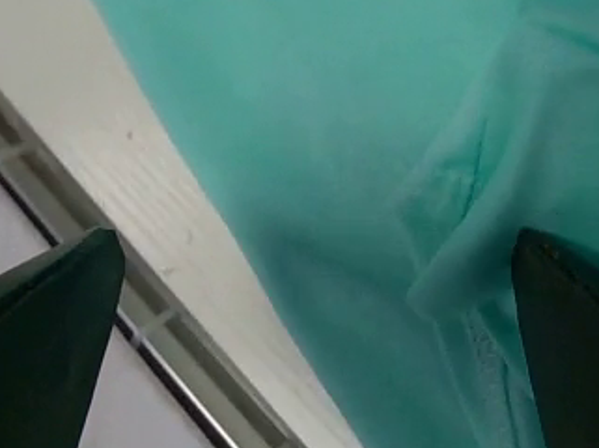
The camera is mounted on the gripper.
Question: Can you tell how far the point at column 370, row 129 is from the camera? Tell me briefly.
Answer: Estimated at 6.7 inches.

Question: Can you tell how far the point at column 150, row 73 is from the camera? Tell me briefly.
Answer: Estimated at 8.6 inches.

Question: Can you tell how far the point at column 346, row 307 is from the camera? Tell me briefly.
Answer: Estimated at 7.7 inches.

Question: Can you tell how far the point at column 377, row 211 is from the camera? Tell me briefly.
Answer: Estimated at 7.0 inches.

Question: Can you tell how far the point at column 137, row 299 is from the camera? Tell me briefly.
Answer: Estimated at 10.4 inches.

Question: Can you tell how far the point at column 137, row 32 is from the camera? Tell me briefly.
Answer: Estimated at 8.5 inches.

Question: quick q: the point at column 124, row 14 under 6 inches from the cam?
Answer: no

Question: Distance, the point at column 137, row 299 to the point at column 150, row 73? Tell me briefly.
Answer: Estimated: 3.4 inches.

